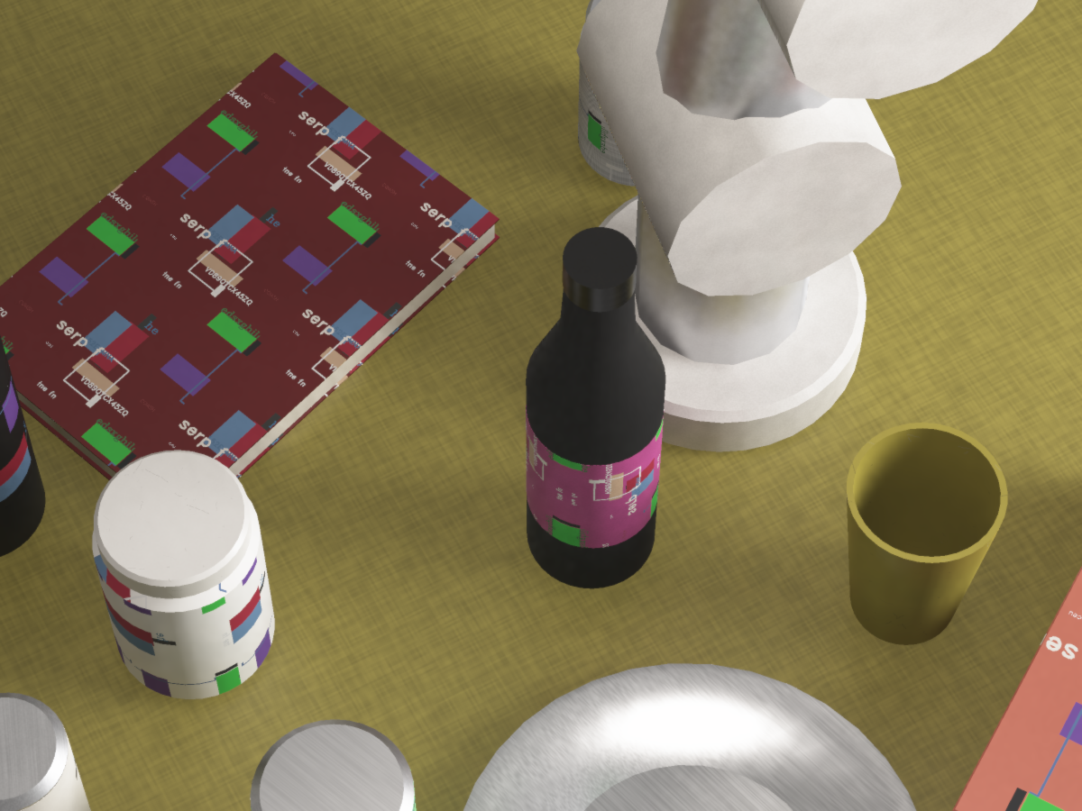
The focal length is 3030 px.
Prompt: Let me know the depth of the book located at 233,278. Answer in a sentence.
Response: It's roughly 4.8 ft from the lens.

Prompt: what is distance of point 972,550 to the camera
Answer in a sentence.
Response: The camera is 4.3 ft from point 972,550.

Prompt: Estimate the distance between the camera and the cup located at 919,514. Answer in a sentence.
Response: Its depth is about 4.5 ft.

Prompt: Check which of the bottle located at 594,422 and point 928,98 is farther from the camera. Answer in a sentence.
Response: It would be point 928,98.

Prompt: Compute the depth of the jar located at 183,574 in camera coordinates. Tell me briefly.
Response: 4.2 ft or so.

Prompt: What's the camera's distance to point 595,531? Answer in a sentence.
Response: That's 4.4 ft.

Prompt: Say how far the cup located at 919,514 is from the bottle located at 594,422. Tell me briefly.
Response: 0.6 ft or so.

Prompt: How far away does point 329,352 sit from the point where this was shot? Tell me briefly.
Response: Somewhere near 4.7 ft.

